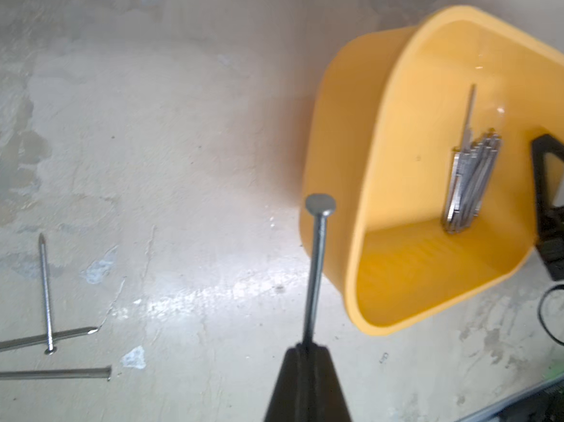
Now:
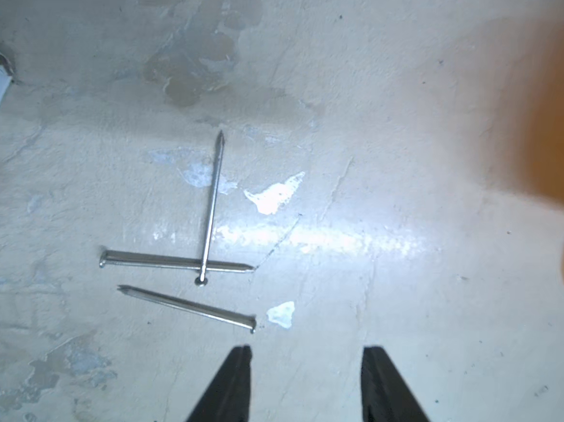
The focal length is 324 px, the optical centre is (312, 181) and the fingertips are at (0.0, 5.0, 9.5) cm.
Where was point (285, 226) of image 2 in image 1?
[115, 289]
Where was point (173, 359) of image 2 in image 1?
out of view
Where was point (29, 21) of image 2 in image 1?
out of view
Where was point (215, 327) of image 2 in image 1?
[77, 385]
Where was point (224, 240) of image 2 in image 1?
[65, 313]
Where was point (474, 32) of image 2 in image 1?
[218, 123]
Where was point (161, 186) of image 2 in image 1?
[0, 286]
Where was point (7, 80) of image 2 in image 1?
out of view
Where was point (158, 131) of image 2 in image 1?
out of view
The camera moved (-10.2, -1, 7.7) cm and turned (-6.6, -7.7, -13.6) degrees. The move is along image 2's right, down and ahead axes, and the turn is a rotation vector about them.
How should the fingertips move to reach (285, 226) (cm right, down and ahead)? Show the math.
Match in image 1: (115, 289)
Lens distortion: small
Without the rotation = (115, 289) rotated by (6.6, 7.7, 13.6) degrees = (160, 204)
Disparity in x = 160 - 285 = -125 px
Pixels from centre = 160 - 312 = -152 px
Depth = (focal length * move right - pixels from centre * move ahead) / disparity = (324 * (-10.2) - (-152) * 7.7) / (-125) = (-3304.8 - (-1170.4)) / (-125) = -2134.4 / (-125) = 17.1 cm
Right of the camera = (x - centre x) * depth / focal length = (285 - 312) * 17.1 / 324 = -1.4 cm
Down from the camera = (y - centre y) * depth / focal length = (226 - 181) * 17.1 / 324 = 2.4 cm
From the fingertips = (right, down, depth) - fingertips = (-1.4, 2.4, 17.1) - (0.0, 5.0, 9.5) = (-1.4, -2.6, 7.6) cm
Would the fingertips close on that exact spot? no
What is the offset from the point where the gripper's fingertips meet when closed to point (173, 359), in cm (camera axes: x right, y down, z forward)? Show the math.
Match in image 1: out of view, so can't triangulate
Depth ≈ 18.5 cm
Right of the camera ≈ -8.0 cm
Down from the camera ≈ 9.6 cm
From the fingertips = (right, down, depth) - fingertips = (-8.0, 9.6, 18.5) - (0.0, 5.0, 9.5) = (-8.0, 4.6, 9.0) cm
Would the fingertips close on that exact spot? no
